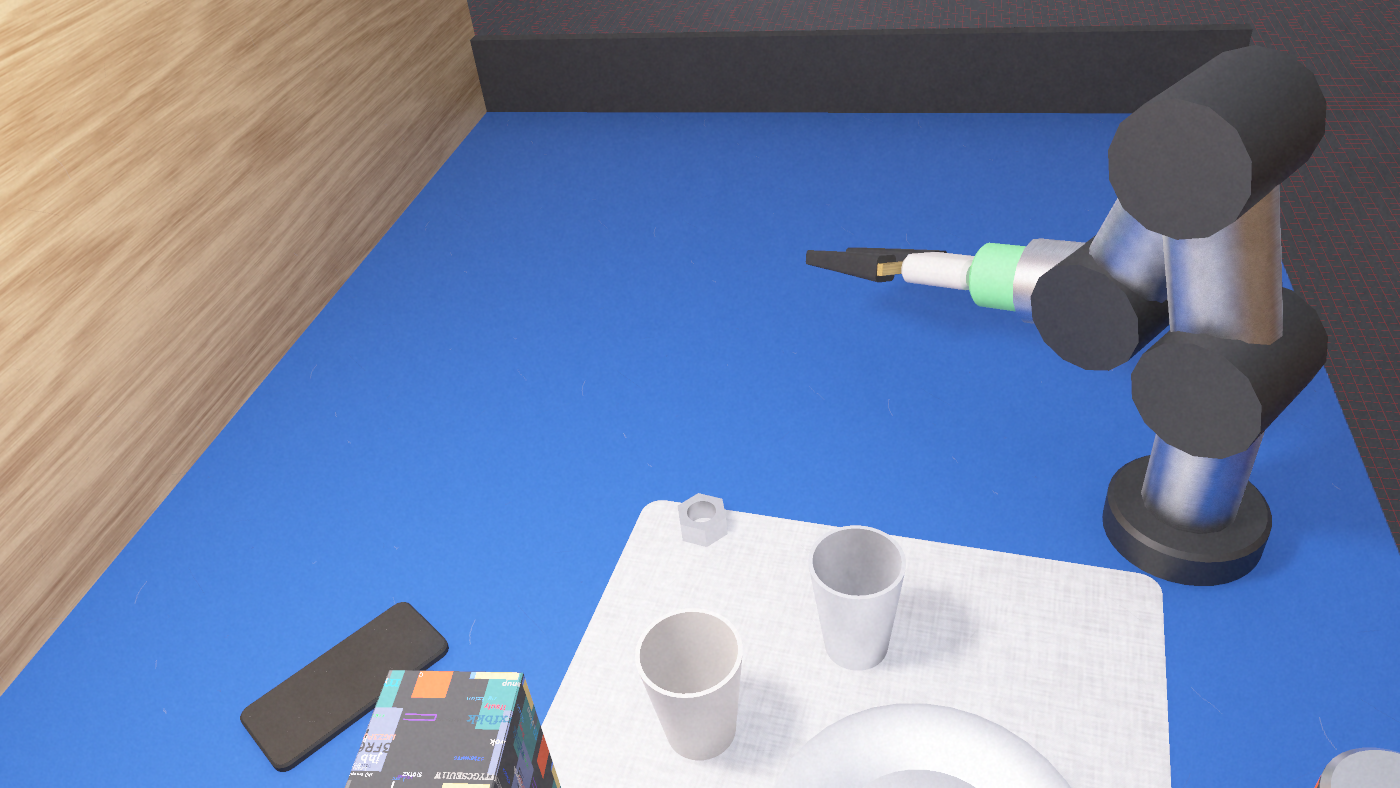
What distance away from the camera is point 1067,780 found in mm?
675

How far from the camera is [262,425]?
1.046 m

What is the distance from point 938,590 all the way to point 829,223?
57.3 centimetres

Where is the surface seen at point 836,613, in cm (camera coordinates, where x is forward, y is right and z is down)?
(71.0, 9.4, 15.1)

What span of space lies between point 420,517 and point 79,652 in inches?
11.22

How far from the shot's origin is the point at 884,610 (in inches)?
27.81

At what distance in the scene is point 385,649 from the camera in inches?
31.53

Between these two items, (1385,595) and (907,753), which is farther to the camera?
(1385,595)

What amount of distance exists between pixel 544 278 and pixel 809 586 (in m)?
0.557

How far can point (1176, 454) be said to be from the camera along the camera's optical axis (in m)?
0.751

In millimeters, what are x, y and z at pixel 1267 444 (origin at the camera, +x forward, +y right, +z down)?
(896, 492, 44)

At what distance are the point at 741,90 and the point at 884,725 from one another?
103.6 centimetres

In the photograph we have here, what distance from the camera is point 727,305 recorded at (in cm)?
113.5

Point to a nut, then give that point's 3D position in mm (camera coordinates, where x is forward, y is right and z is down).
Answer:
[702, 529], at (850, 2, 112)

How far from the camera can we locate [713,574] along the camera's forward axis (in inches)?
33.01

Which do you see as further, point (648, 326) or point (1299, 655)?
point (648, 326)

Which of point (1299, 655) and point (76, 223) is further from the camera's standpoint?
point (76, 223)

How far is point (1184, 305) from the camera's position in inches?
27.09
